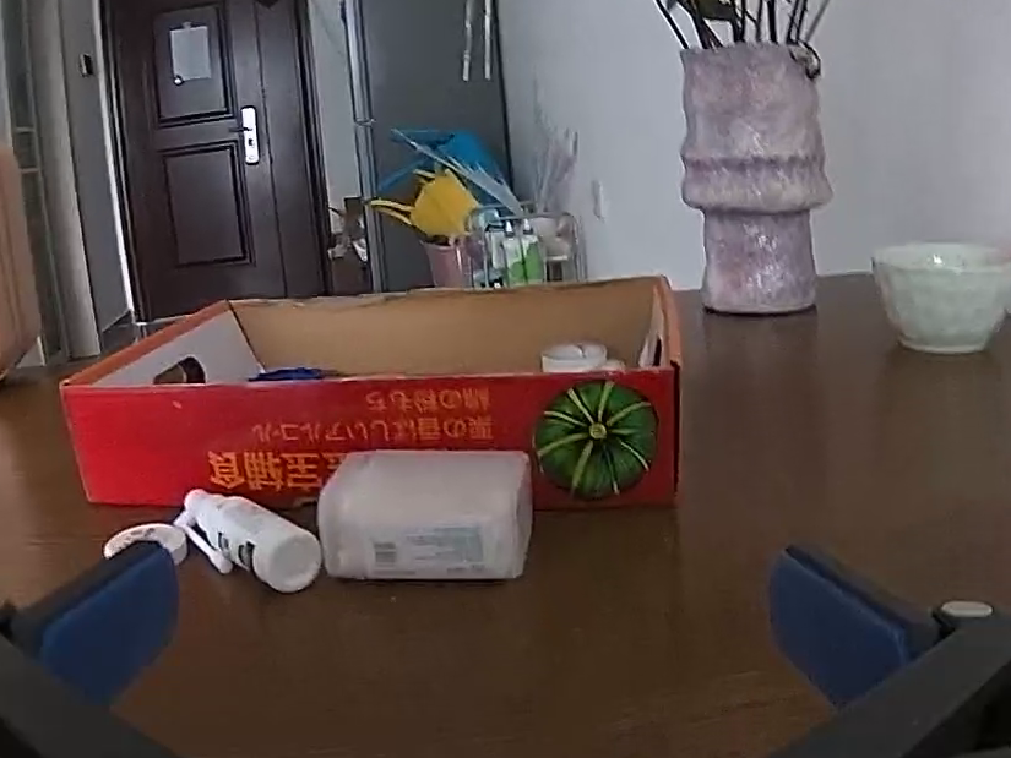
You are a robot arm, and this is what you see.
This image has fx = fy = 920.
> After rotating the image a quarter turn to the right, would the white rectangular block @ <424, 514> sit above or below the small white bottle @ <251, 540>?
below
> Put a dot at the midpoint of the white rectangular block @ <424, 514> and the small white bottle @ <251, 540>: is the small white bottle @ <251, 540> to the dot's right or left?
left
